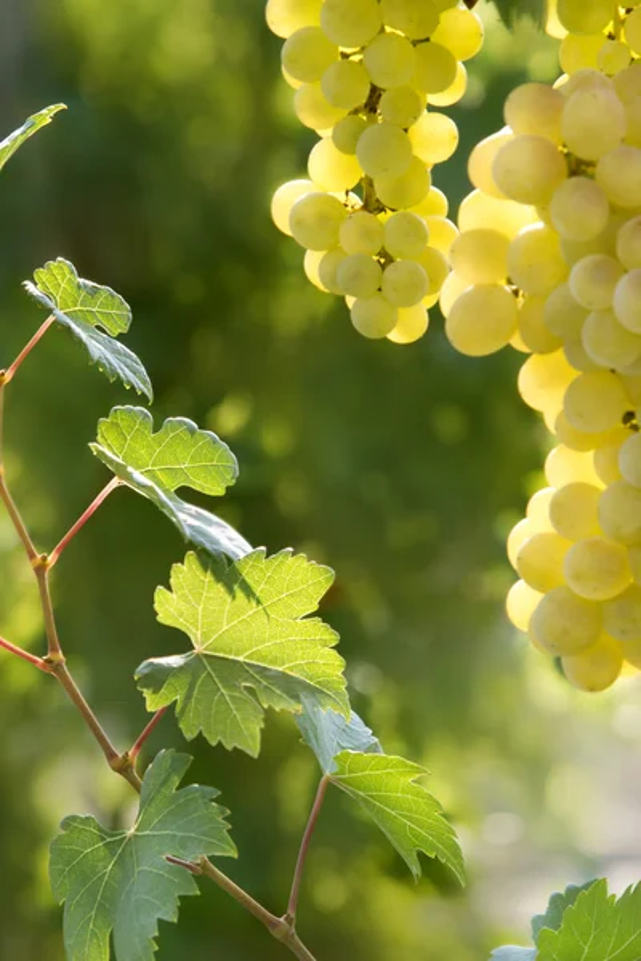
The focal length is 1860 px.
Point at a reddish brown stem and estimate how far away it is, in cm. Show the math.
Position in the image: (82, 521)
Endpoints: (47, 566), (117, 478)
Size in pixels = sqrt((117 - 47)^2 + (566 - 478)^2) = 112 px
Actual size: about 3.3 cm
Distance from the camera = focal length * actual size / size in pixels = 1860 * 3.3 / 112 = 54.8 cm
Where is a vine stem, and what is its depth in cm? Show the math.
Position in the image: (305, 849)
Endpoints: (289, 923), (324, 774)
Size in pixels = sqrt((324 - 289)^2 + (923 - 774)^2) = 153 px
Actual size: about 4.6 cm
Distance from the camera = focal length * actual size / size in pixels = 1860 * 4.6 / 153 = 55.9 cm
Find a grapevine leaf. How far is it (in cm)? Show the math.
Position in the image: (244, 646)
Endpoints: (178, 721), (314, 564)
Size in pixels = sqrt((314 - 178)^2 + (721 - 564)^2) = 208 px
Actual size: about 6.1 cm
Distance from the camera = focal length * actual size / size in pixels = 1860 * 6.1 / 208 = 54.5 cm
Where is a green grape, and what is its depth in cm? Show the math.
Position in the image: (529, 168)
Endpoints: (492, 167), (566, 172)
Size in pixels = sqrt((566 - 492)^2 + (172 - 167)^2) = 74 px
Actual size: about 1.7 cm
Distance from the camera = focal length * actual size / size in pixels = 1860 * 1.7 / 74 = 42.7 cm
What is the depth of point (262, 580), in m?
0.544
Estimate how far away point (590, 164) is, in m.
0.448
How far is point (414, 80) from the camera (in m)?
0.490
